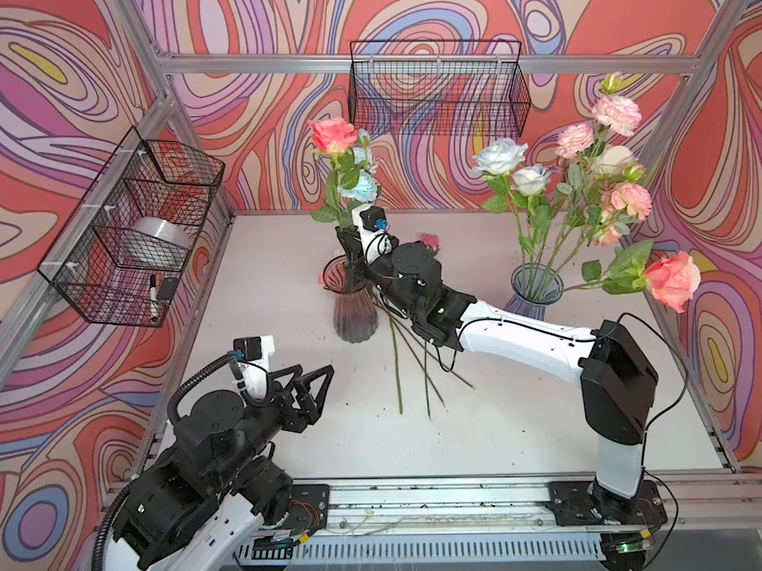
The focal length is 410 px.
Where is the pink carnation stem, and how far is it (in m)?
(583, 143), 0.699 m
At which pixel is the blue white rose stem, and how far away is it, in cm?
(528, 183), 74.4 cm
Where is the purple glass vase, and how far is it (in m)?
(535, 285), 0.845 m
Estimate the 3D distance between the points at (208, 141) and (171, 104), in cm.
13.5
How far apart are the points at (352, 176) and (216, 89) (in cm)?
51.4
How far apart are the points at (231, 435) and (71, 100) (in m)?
0.626
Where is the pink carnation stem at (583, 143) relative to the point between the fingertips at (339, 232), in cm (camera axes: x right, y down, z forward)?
42.0, -14.9, -4.2
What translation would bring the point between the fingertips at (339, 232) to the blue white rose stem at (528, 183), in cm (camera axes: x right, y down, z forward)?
34.0, -8.7, 0.3
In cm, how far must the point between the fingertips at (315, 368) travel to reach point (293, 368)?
3.8
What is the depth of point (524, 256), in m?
0.806
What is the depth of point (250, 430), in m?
0.534
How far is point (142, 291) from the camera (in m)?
0.713
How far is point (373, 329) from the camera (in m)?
0.962
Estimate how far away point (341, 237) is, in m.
0.727
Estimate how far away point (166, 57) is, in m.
0.886
